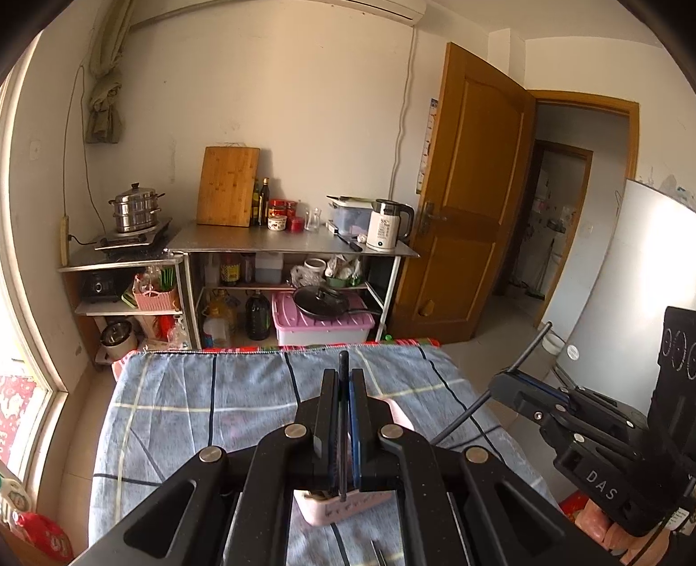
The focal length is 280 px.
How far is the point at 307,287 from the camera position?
151.3cm

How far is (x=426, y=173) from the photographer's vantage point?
4.303ft

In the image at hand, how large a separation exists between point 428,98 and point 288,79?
879mm

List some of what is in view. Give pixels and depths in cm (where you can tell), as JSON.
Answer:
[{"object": "white fridge", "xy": [634, 279]}, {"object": "pink utensil caddy", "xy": [349, 509], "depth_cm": 27.8}, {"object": "wooden door", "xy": [474, 208], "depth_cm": 146.9}, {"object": "steel shelf", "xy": [295, 246], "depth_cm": 123.0}, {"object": "black chopstick", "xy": [343, 364]}, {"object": "blue checked tablecloth", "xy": [192, 404], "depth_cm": 40.5}]

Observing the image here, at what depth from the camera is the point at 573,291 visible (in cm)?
203.1

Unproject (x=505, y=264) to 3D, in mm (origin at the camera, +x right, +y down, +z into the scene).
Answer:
(1897, -256, 2921)

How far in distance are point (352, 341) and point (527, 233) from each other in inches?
111.55

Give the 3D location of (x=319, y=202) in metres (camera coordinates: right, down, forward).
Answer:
(-0.168, -0.473, 1.566)

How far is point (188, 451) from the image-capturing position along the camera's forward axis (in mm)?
318

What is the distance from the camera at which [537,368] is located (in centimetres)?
180.7

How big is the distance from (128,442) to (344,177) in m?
1.572

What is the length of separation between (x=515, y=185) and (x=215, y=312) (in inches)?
79.14

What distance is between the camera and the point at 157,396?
393 millimetres

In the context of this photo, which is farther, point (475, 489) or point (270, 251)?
point (270, 251)

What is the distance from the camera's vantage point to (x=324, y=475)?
0.208 feet

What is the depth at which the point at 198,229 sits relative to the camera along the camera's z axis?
1262 mm

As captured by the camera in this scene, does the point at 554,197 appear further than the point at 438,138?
Yes

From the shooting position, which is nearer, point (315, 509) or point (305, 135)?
point (315, 509)
